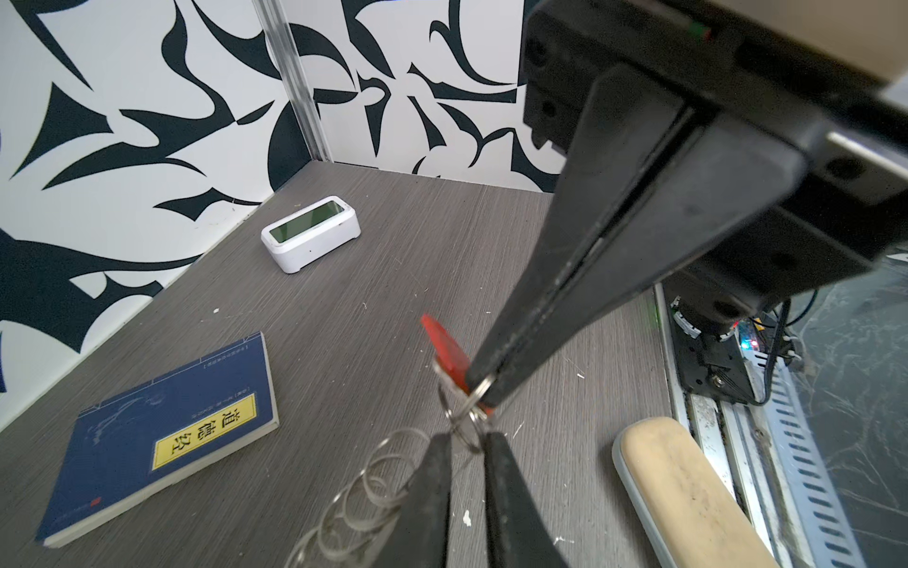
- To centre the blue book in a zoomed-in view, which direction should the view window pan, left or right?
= left
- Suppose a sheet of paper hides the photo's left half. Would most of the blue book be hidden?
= yes
